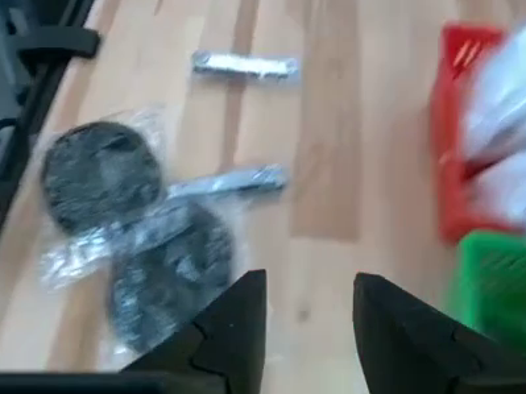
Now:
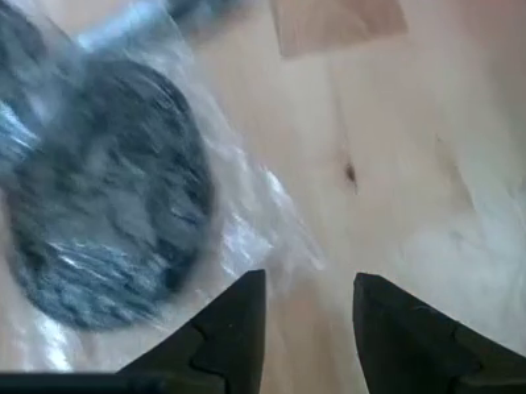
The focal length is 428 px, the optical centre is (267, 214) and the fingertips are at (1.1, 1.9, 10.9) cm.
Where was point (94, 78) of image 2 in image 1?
[183, 210]
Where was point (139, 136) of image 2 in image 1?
[201, 257]
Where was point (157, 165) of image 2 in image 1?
[206, 277]
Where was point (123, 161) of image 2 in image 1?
[186, 267]
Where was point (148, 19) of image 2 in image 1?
[224, 188]
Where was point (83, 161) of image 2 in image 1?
[165, 260]
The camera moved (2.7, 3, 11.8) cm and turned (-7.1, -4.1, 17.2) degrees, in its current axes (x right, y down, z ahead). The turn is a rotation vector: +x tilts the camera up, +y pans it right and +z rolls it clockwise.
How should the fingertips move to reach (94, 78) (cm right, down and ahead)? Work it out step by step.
In image 1: (183, 210)
Lens distortion: small
Corrected for the turn = (183, 210) rotated by (7.1, 4.1, -17.2) degrees = (208, 178)
Parallax in x = 208 − 94 = 114 px
Pixels from centre = 208 − 267 = -59 px
Depth = (focal length × move right − pixels from centre × move ahead) / parallax = (428 × 2.7 − (-59) × 11.8) / 114 = (1155.6 − (-696.2)) / 114 = 1851.8 / 114 = 16.2 cm
Right of the camera = (x − centre x) × depth / focal length = (94 − 267) × 16.2 / 428 = -6.5 cm
Down from the camera = (y − centre y) × depth / focal length = (78 − 214) × 16.2 / 428 = -5.1 cm
From the fingertips = (right, down, depth) − fingertips = (-6.5, -5.1, 16.2) − (1.1, 1.9, 10.9) = (-7.6, -7.0, 5.3) cm
Between the fingers? no
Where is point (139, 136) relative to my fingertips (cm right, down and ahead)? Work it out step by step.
In image 1: (201, 257)
Lens distortion: small
Corrected for the turn = (201, 257) rotated by (7.1, 4.1, -17.2) degrees = (240, 217)
Parallax in x = 240 − 139 = 101 px
Pixels from centre = 240 − 267 = -27 px
Depth = (focal length × move right − pixels from centre × move ahead) / parallax = (428 × 2.7 − (-27) × 11.8) / 101 = (1155.6 − (-318.6)) / 101 = 1474.2 / 101 = 14.6 cm
Right of the camera = (x − centre x) × depth / focal length = (139 − 267) × 14.6 / 428 = -4.4 cm
Down from the camera = (y − centre y) × depth / focal length = (136 − 214) × 14.6 / 428 = -2.7 cm
From the fingertips = (right, down, depth) − fingertips = (-4.4, -2.7, 14.6) − (1.1, 1.9, 10.9) = (-5.5, -4.6, 3.7) cm
Between the fingers? no
